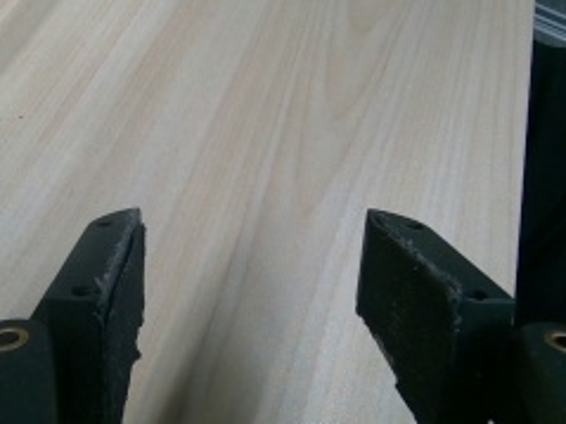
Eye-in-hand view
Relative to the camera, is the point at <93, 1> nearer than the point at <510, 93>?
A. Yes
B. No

A. Yes

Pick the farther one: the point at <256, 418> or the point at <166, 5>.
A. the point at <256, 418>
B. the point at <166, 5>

B. the point at <166, 5>

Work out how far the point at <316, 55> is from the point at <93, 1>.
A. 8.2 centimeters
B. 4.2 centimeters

A. 8.2 centimeters

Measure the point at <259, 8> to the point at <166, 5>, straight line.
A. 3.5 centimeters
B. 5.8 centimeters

A. 3.5 centimeters

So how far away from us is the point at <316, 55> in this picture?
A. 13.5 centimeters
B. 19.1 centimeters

B. 19.1 centimeters

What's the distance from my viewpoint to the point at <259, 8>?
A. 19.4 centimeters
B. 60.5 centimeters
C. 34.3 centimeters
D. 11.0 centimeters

A. 19.4 centimeters

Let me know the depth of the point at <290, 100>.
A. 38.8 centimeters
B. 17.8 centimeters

B. 17.8 centimeters

